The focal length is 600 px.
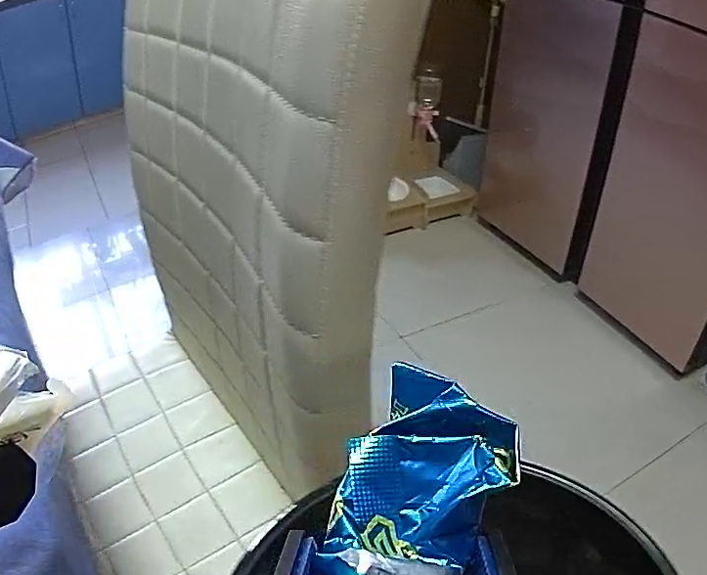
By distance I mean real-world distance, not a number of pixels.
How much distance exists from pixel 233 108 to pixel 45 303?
151.7 cm

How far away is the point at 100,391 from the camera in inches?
26.71

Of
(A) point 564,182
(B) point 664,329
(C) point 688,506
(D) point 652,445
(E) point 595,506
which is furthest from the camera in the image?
(A) point 564,182

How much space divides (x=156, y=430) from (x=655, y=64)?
121.7cm

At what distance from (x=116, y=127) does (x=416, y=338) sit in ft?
6.99

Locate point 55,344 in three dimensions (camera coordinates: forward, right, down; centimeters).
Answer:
(150.0, -81.2, 12.3)

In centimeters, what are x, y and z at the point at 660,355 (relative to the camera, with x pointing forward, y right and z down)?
(137.9, 77.2, 14.6)

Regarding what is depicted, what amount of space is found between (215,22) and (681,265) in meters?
1.21

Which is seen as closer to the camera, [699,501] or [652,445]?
[699,501]

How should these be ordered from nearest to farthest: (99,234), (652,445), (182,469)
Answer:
1. (182,469)
2. (652,445)
3. (99,234)

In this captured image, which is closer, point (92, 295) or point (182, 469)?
point (182, 469)

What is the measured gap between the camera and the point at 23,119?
2.75 meters

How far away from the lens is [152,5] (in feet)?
1.58

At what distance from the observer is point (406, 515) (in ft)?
0.35

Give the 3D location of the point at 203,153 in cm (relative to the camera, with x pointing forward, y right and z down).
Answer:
(46.1, -11.7, -10.9)

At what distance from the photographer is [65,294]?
1.68 m

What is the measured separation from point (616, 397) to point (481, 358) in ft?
1.10

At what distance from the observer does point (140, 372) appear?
0.70m

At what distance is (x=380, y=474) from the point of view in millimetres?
112

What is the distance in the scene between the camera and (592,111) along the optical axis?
136.9cm

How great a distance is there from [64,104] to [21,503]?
325.5 cm

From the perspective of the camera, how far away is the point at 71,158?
2547mm

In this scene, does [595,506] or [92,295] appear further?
[92,295]
